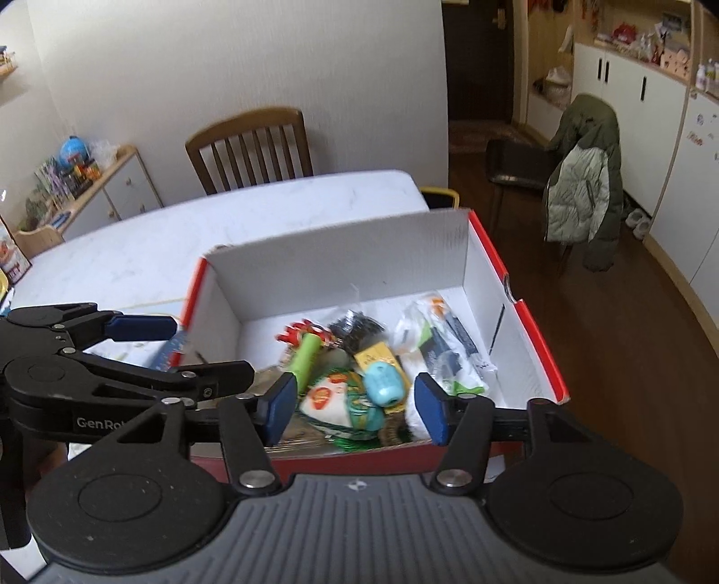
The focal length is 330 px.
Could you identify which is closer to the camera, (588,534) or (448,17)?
(588,534)

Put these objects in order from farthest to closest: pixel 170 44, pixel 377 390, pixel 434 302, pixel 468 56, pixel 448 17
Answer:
pixel 468 56 > pixel 448 17 > pixel 170 44 > pixel 434 302 > pixel 377 390

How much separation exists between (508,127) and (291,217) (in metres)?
2.854

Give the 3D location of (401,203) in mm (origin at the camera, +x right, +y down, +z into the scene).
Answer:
(73, -156, 527)

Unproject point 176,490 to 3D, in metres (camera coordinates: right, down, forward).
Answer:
(-0.033, 0.035, 0.047)

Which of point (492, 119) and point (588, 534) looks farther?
point (492, 119)

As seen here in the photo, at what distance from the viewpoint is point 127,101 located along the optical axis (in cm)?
94.3

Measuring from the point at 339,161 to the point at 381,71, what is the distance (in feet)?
1.365

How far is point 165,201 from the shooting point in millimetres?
1318

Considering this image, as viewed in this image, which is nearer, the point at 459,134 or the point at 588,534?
the point at 588,534

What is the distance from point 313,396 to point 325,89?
3.829 feet

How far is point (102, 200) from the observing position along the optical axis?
0.908 m

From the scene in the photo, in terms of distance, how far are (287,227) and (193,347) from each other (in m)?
0.300

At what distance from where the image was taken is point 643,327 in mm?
1083

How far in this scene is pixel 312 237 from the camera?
326mm

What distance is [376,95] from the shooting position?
109.2cm

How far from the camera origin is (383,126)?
3.905 feet

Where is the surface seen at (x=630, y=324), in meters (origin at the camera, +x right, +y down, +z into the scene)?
(1.204, 0.110, 1.109)

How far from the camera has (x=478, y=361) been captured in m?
0.305

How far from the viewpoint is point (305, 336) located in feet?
0.997

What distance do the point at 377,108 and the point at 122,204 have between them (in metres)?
1.050

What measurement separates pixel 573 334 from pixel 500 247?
0.572m

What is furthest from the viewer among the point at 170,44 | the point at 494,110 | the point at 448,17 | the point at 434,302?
the point at 494,110
